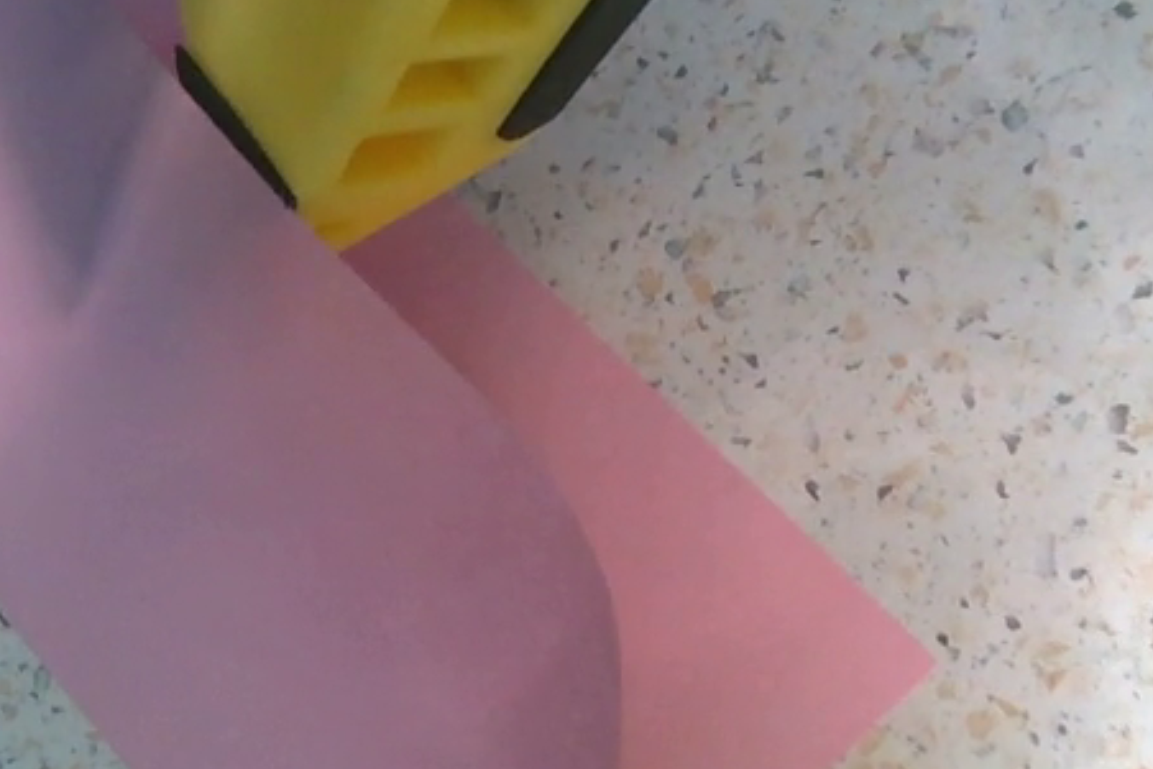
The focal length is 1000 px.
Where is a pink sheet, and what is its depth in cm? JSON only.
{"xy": [302, 571], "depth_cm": 13.9}
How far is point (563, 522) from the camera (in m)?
0.136
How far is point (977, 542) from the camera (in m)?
0.124
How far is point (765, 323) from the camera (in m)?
0.132
